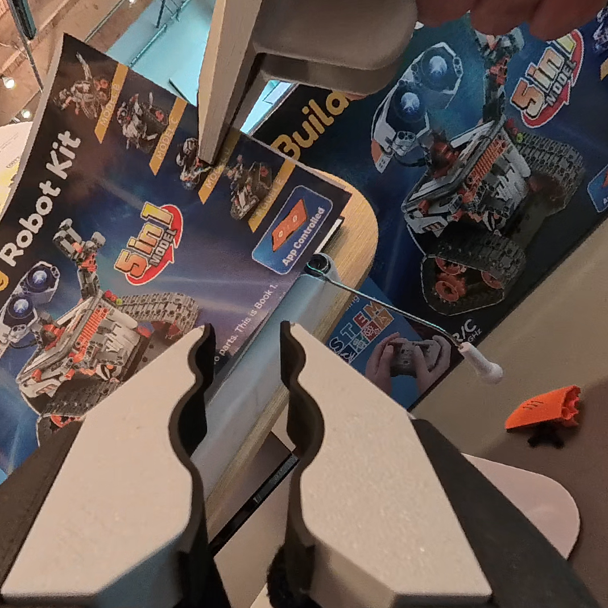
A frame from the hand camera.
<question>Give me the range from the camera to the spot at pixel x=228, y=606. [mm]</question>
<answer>296 mm</answer>
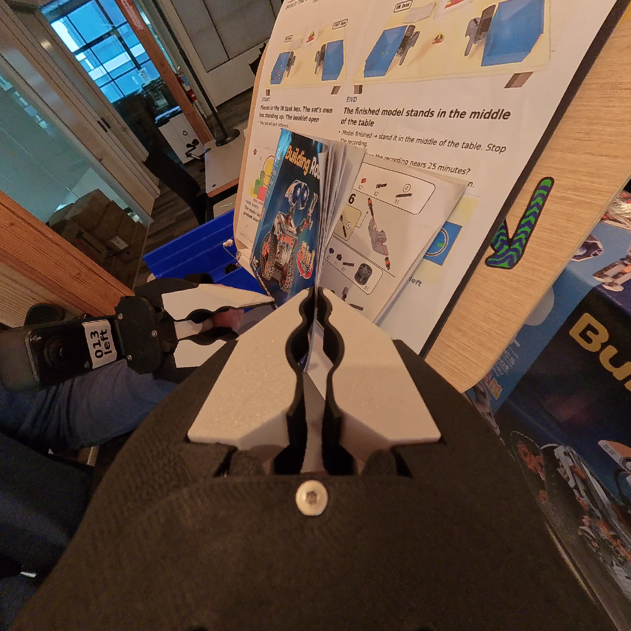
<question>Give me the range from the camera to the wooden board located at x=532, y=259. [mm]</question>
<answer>128 mm</answer>
